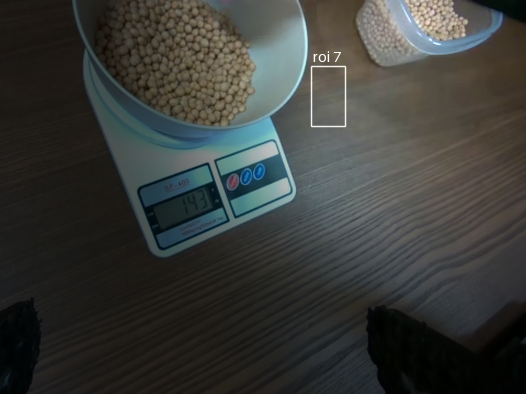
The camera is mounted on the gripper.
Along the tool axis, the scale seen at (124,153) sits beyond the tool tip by 0.202 m.
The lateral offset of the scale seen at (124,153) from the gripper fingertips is 0.071 m left.
